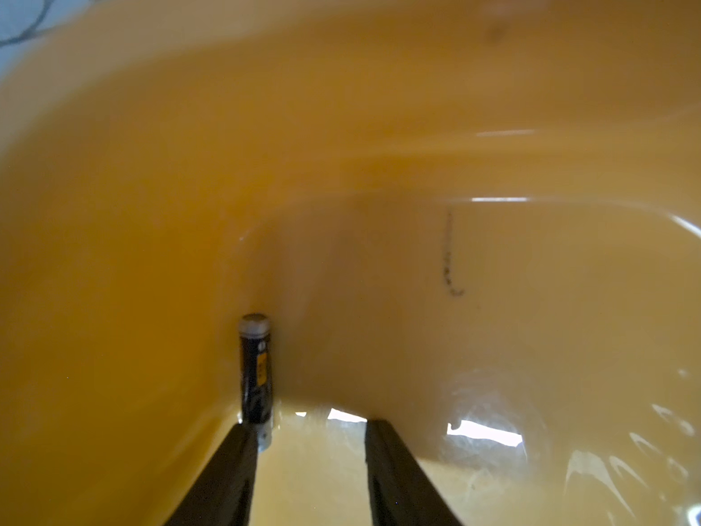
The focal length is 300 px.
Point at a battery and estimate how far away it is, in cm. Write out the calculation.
Location: (254, 326)
Endpoints: (254, 313), (258, 437)
Size in the image = sqrt((258 - 254)^2 + (437 - 313)^2) = 124 px
Physical size ≈ 3.8 cm
Depth = focal length * physical size / size in the image = 300 * 3.8 / 124 = 9.2 cm
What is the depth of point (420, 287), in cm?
8.2
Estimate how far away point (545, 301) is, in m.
0.075
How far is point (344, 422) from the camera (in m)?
0.094
